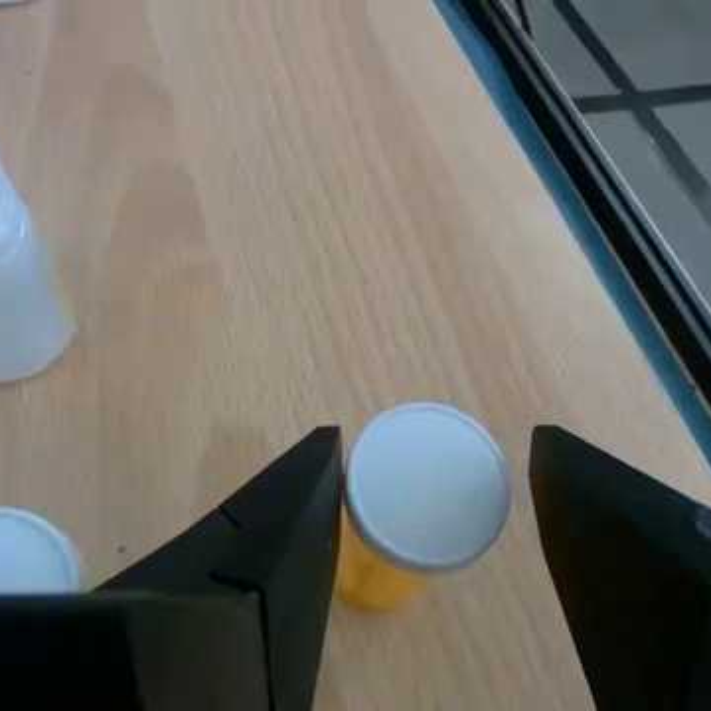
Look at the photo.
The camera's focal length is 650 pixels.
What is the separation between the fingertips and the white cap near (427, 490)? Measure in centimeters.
1.3 centimeters
